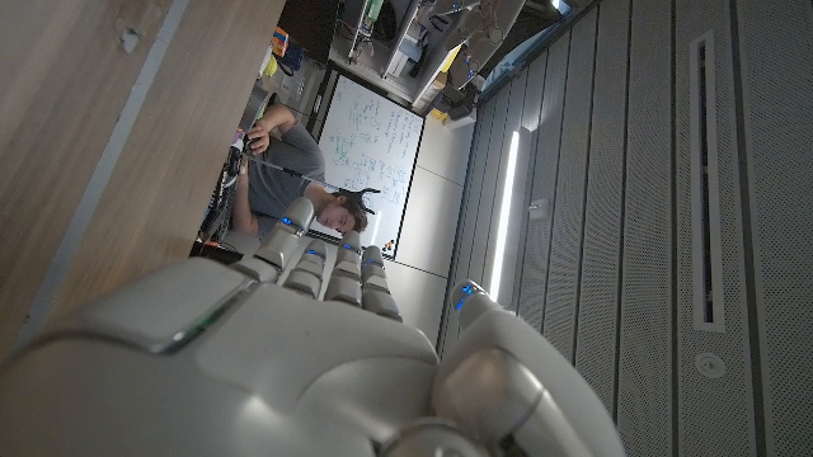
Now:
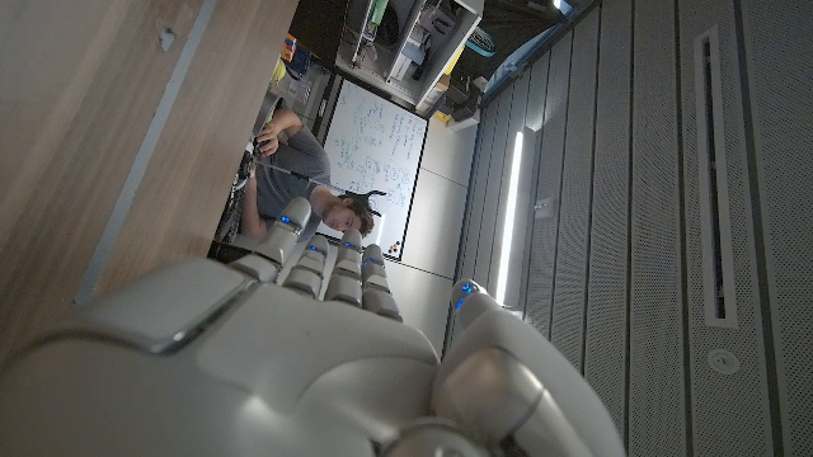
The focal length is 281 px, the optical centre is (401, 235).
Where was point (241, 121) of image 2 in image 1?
[224, 121]
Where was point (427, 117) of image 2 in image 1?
[423, 115]
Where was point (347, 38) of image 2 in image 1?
[343, 33]
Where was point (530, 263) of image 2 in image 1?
[523, 263]
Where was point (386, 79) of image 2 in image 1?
[383, 75]
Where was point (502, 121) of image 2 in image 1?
[498, 120]
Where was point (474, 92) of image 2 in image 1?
[471, 90]
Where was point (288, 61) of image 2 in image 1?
[281, 56]
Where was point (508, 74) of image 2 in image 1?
[506, 73]
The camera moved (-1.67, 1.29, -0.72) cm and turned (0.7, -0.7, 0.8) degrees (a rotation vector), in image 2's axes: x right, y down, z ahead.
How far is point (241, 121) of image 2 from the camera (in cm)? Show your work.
Same point in image 1: (224, 121)
Lens distortion: small, but non-square pixels can throw off triangulation
Depth by eye ≈ 43.5 cm
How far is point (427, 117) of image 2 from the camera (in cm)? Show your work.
Same point in image 1: (423, 115)
Lens distortion: small, but non-square pixels can throw off triangulation
Depth by eye ≈ 260.5 cm
